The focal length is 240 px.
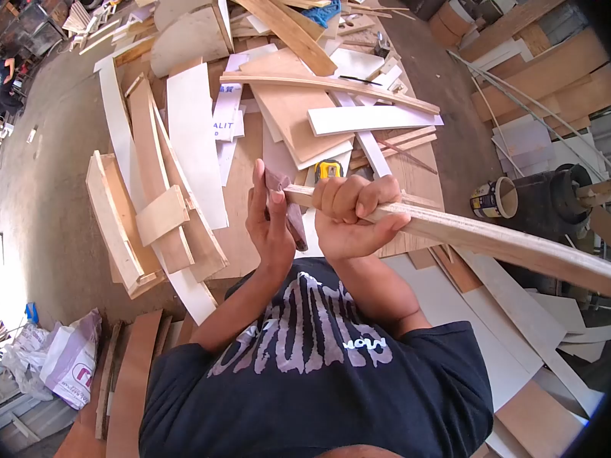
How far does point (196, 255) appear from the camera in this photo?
22.75 inches

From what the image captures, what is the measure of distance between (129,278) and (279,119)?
661 millimetres

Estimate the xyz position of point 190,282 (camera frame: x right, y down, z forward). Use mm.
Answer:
(-324, 157, 600)

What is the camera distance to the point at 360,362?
0.780ft

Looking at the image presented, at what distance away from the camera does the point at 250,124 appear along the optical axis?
671mm

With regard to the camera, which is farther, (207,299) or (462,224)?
(207,299)

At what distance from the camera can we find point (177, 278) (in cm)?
60.1

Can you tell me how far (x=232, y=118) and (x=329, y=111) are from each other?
11.29 inches

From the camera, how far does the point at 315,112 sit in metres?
0.605

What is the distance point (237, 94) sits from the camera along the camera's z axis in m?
0.619

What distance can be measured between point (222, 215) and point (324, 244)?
16.08 inches

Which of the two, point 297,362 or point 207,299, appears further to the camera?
point 207,299

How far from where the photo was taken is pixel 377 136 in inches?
29.03

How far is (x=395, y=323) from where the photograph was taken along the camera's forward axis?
0.372 meters

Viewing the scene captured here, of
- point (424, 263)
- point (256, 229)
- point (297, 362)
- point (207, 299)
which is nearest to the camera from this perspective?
point (297, 362)

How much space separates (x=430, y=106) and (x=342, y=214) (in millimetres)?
825

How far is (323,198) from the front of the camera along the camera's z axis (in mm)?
244

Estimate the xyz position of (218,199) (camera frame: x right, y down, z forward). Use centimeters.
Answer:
(-23.1, -8.0, 59.5)

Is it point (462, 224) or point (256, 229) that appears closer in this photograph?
point (462, 224)

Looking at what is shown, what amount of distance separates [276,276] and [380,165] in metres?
0.512

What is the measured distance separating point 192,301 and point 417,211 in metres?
0.642

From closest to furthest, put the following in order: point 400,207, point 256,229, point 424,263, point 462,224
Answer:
point 462,224 → point 400,207 → point 256,229 → point 424,263

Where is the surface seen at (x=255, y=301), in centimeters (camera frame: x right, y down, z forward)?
(-7.7, 11.5, 35.0)
